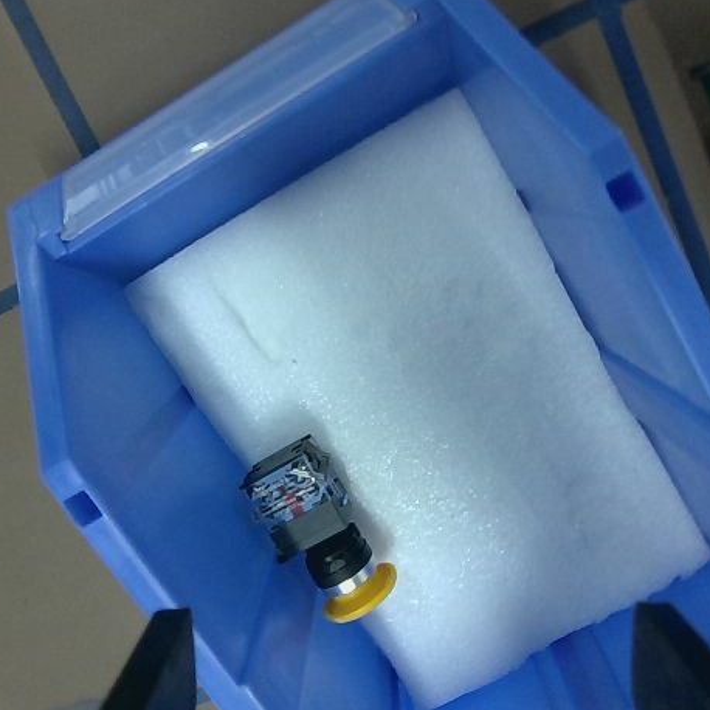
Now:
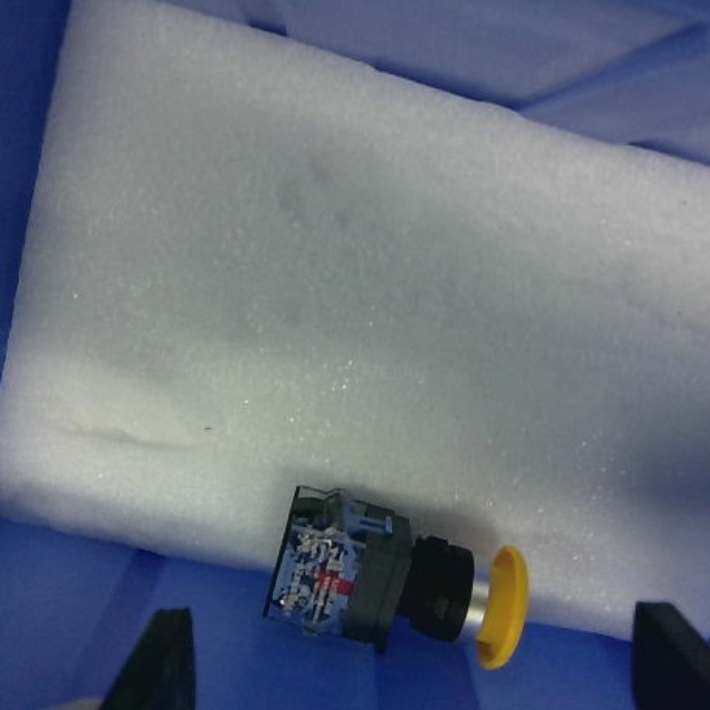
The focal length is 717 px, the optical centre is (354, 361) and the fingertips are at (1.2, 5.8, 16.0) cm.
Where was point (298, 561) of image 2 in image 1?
[287, 477]
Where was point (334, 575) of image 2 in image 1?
[298, 500]
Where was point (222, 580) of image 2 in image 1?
[211, 442]
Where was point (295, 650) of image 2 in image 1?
[239, 521]
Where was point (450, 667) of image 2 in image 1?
[304, 596]
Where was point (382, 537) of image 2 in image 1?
[339, 502]
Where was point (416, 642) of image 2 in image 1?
[299, 569]
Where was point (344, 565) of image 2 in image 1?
[310, 499]
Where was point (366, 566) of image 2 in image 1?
[320, 510]
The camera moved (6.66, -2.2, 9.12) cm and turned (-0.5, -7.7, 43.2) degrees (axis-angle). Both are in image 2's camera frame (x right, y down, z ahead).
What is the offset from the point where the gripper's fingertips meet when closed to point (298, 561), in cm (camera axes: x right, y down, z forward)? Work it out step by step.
Match in image 1: (287, 477)
Lens distortion: small
With the camera's turn undone = (287, 477) rotated by (0.5, 7.7, -43.2) degrees = (470, 451)
Parallax in x = 470 − 298 = 172 px
Pixels from centre = 470 − 354 = 116 px
Depth = (focal length × move right − pixels from centre × move ahead) ÷ parallax = (717 × 6.66 − 116 × 9.12) ÷ 172 = (4775.22 − 1057.92) ÷ 172 = 3717.3 ÷ 172 = 21.6 cm
Right of the camera = (x − centre x) × depth ÷ focal length = (298 − 354) × 21.6 ÷ 717 = -1.7 cm
Down from the camera = (y − centre y) × depth ÷ focal length = (561 − 361) × 21.6 ÷ 717 = 6.0 cm
From the fingertips = (right, down, depth) − fingertips = (-1.7, 6.0, 21.6) − (1.2, 5.8, 16.0) = (-2.9, 0.2, 5.6) cm
Between the fingers? no
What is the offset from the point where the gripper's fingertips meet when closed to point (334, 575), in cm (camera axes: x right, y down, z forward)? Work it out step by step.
Match in image 1: (298, 500)
Lens distortion: small
With the camera's turn undone = (298, 500) rotated by (0.5, 7.7, -43.2) degrees = (494, 461)
Parallax in x = 494 − 334 = 160 px
Pixels from centre = 494 − 354 = 140 px
Depth = (focal length × move right − pixels from centre × move ahead) ÷ parallax = (717 × 6.66 − 140 × 9.12) ÷ 160 = (4775.22 − 1276.8) ÷ 160 = 3498.42 ÷ 160 = 21.9 cm
Right of the camera = (x − centre x) × depth ÷ focal length = (334 − 354) × 21.9 ÷ 717 = -0.6 cm
Down from the camera = (y − centre y) × depth ÷ focal length = (575 − 361) × 21.9 ÷ 717 = 6.5 cm
From the fingertips = (right, down, depth) − fingertips = (-0.6, 6.5, 21.9) − (1.2, 5.8, 16.0) = (-1.8, 0.7, 5.9) cm
Between the fingers? no
